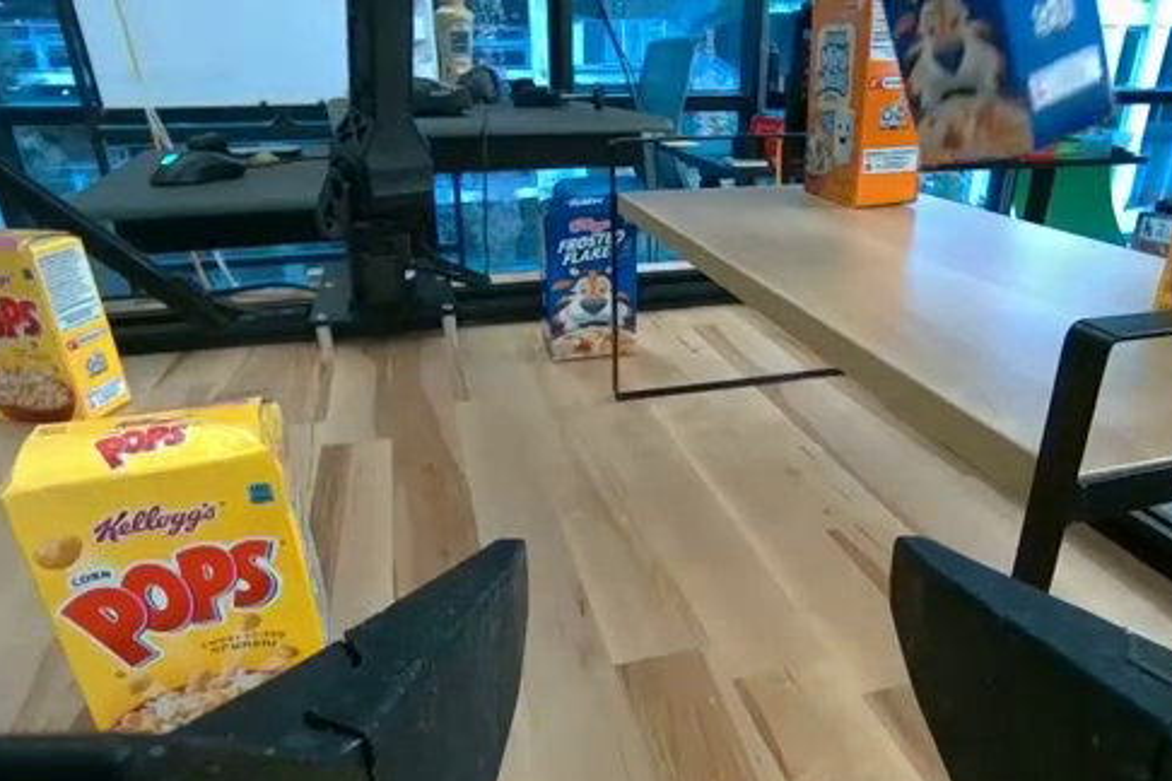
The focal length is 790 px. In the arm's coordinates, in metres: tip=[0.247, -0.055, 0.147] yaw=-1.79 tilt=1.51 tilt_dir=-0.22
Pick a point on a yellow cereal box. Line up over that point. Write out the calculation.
Yellow cereal box: pixel (143, 495)
Where the gripper would land: below the picture
Gap right in the picture: about -0.159 m
Gap up in the picture: about 0.109 m
Picture right, in the arm's axes = (cos(yaw), sin(yaw)) = (cos(-1.79), sin(-1.79)) = (-0.217, -0.976)
Picture up, in the arm's axes = (-sin(yaw), cos(yaw)) = (0.976, -0.217)
Move = gap right * picture right + gap up * picture up = -0.159 * (-0.217, -0.976) + 0.109 * (0.976, -0.217) = (0.141, 0.132) m
Target = tip + move = (0.247, -0.055) + (0.141, 0.132) = (0.388, 0.077) m
Distance to move = sqrt(0.141^2 + 0.132^2) = 0.193 m
Lined up to begin with (within 0.02 m)? 0.193 >= 0.02, so no
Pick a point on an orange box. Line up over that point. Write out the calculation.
Orange box: pixel (862, 143)
Where the gripper would land: below the picture
Gap right in the picture: about 0.112 m
Gap up in the picture: about 0.385 m
Picture right, in the arm's axes = (cos(yaw), sin(yaw)) = (cos(-1.79), sin(-1.79)) = (-0.217, -0.976)
Picture up, in the arm's axes = (-sin(yaw), cos(yaw)) = (0.976, -0.217)
Move = gap right * picture right + gap up * picture up = 0.112 * (-0.217, -0.976) + 0.385 * (0.976, -0.217) = (0.351, -0.193) m
Target = tip + move = (0.247, -0.055) + (0.351, -0.193) = (0.598, -0.248) m
Distance to move = sqrt(0.351^2 + (-0.193)^2) = 0.401 m
Lined up to begin with (within 0.02 m)? 0.401 >= 0.02, so no
